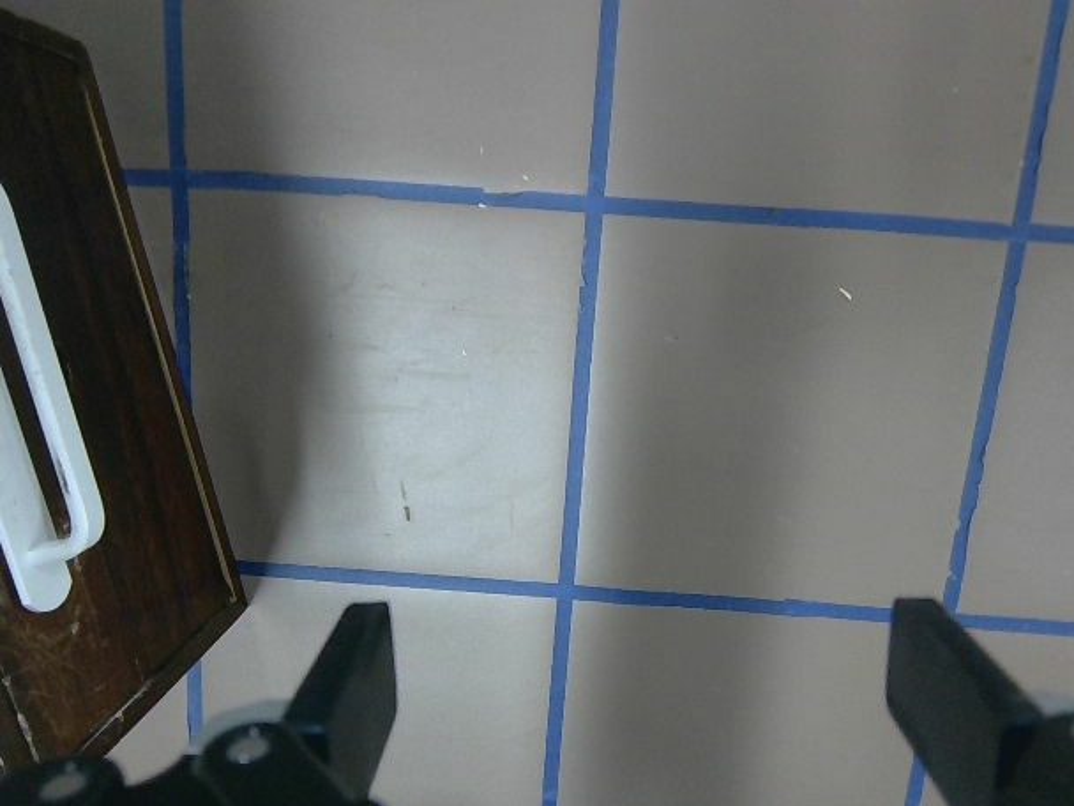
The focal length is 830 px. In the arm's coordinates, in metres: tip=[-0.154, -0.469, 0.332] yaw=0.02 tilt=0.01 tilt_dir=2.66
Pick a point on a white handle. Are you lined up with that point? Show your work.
White handle: at (37, 555)
Where the gripper would land: (619, 374)
Gap right in the image ≈ -0.241 m
Gap up in the image ≈ -0.047 m
Image right, in the arm's axes = (cos(yaw), sin(yaw)) = (cos(0.02), sin(0.02)) = (1.000, 0.020)
Image up, in the arm's axes = (-sin(yaw), cos(yaw)) = (-0.020, 1.000)
Move = gap right * image right + gap up * image up = -0.241 * (1.000, 0.020) + (-0.047) * (-0.020, 1.000) = (-0.240, -0.052) m
Goal = tip + move = (-0.154, -0.469) + (-0.240, -0.052) = (-0.394, -0.521) m
Distance to move = sqrt((-0.240)^2 + (-0.052)^2) = 0.246 m
Lined up (within 0.02 m)? 0.246 >= 0.02, so no
